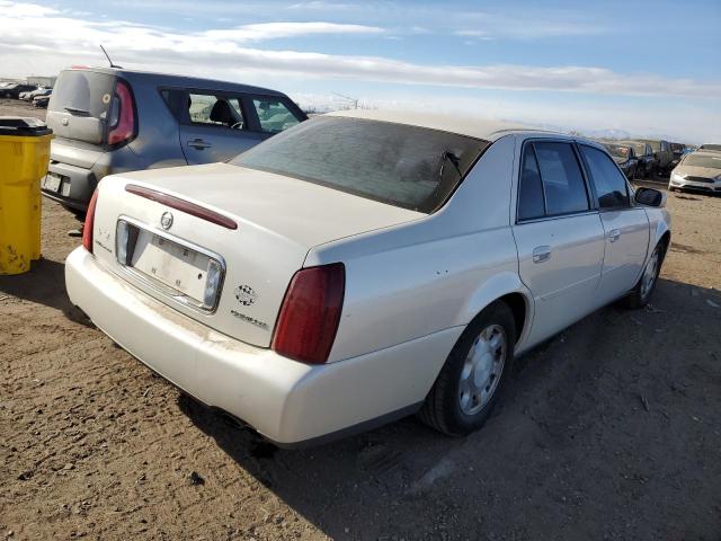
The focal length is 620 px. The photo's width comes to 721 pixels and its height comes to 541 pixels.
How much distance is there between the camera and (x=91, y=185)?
5496 millimetres

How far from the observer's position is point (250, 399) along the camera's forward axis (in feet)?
7.63

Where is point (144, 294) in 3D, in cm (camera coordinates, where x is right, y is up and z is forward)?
(-99, -11, 282)

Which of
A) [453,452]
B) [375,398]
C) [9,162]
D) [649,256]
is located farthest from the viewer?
[649,256]

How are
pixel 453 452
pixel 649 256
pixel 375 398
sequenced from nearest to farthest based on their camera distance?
pixel 375 398 < pixel 453 452 < pixel 649 256

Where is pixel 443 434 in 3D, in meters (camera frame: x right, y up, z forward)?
(0.44, -0.87, 3.28)

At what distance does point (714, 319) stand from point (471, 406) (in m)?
3.83

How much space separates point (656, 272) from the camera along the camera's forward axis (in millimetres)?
6113

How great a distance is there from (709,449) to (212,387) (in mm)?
2834

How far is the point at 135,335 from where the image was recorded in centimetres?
276

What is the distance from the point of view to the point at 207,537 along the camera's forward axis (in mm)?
2371

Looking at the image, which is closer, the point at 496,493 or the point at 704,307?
the point at 496,493

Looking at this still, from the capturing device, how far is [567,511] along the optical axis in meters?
2.81

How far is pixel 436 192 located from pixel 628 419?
1.95 m

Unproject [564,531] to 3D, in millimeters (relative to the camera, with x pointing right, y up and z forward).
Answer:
(888, -1132, 2674)

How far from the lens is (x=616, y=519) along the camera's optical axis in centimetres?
280

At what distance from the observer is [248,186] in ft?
9.79

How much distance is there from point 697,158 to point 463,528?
2371 centimetres

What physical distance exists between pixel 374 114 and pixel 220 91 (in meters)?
3.48

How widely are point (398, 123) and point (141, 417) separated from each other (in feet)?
6.96

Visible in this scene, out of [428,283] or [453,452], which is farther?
[453,452]

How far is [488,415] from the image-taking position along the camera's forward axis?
136 inches

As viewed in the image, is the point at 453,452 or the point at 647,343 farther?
the point at 647,343
